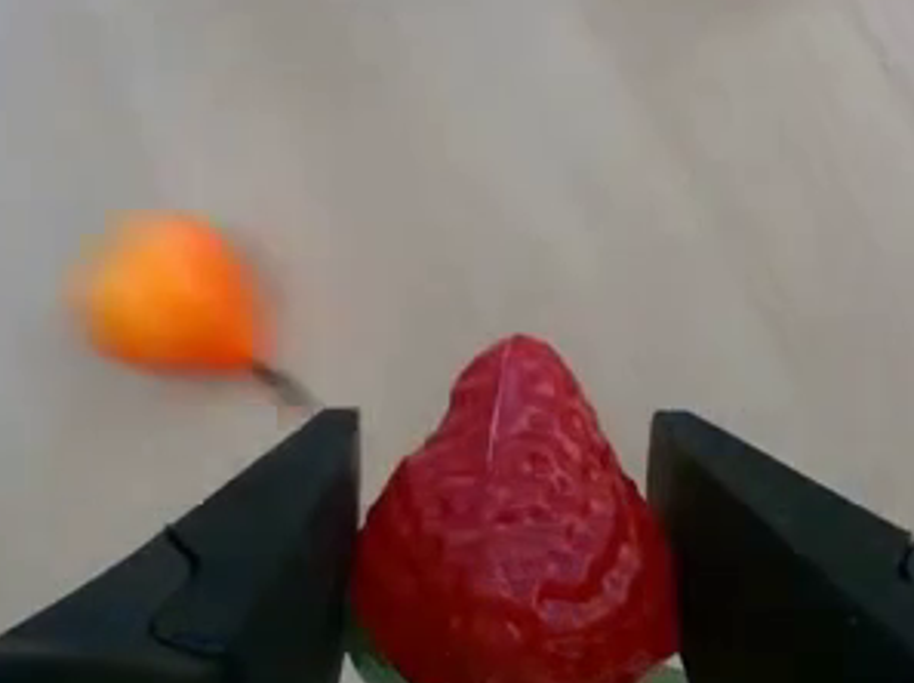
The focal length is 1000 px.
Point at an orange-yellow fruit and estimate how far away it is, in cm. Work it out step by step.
Location: (164, 296)
Edge pixels: (69, 293), (253, 293)
Size in pixels = 253 - 69 = 184 px
True size ~ 3.4 cm
Depth = focal length * true size / size in pixels = 1000 * 3.4 / 184 = 18.5 cm
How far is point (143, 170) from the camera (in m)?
0.210
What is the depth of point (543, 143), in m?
0.200
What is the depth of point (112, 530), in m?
0.199
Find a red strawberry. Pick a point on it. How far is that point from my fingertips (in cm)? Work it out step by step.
Where the fingertips would meet: pixel (501, 455), depth ~ 11.0 cm
Red strawberry: pixel (512, 567), depth ~ 8.6 cm
Ahead = object depth - fingertip depth = 8.6 - 11.0 = -2.4 cm
Right of the fingertips ~ -0.1 cm
Down from the fingertips ~ 0.6 cm
Straight-line distance = sqrt(ahead**2 + right**2 + down**2) = sqrt((-2.4)**2 + (-0.1)**2 + 0.6**2) = 2.5 cm
